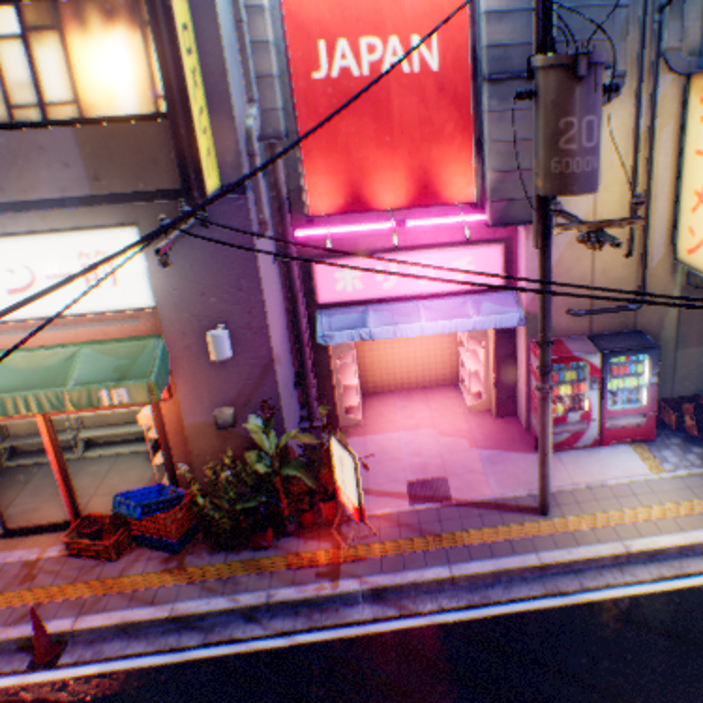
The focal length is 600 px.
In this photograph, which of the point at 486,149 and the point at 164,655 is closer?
the point at 164,655

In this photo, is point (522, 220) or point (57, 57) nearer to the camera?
point (57, 57)

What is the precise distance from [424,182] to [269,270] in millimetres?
3087

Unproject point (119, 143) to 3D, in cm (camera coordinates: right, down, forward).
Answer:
(-316, -291, 858)

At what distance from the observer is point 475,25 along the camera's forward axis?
30.4ft

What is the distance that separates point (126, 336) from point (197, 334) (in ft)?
3.94

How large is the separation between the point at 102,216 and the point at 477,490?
7.63 metres

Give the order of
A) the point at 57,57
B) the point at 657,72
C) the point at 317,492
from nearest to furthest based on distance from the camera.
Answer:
1. the point at 57,57
2. the point at 657,72
3. the point at 317,492

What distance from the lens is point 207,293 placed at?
9.45 meters

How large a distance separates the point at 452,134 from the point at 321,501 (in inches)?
263

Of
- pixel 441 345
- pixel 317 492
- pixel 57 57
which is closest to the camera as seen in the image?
pixel 57 57

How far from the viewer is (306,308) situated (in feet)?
39.5

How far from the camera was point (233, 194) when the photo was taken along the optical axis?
29.0 feet

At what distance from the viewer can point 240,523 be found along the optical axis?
10.3 meters

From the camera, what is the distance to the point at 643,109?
9926 millimetres

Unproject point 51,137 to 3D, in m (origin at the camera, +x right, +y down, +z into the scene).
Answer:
(-4.03, -2.95, 8.57)

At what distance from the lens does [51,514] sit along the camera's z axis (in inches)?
478

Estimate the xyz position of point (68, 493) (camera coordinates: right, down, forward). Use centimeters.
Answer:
(-480, 241, 1130)

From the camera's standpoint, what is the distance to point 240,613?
9.44 metres

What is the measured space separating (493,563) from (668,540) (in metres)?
2.79

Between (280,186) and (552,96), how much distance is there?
5.09m

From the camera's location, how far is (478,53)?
10.1 meters

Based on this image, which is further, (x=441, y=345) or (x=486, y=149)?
(x=441, y=345)
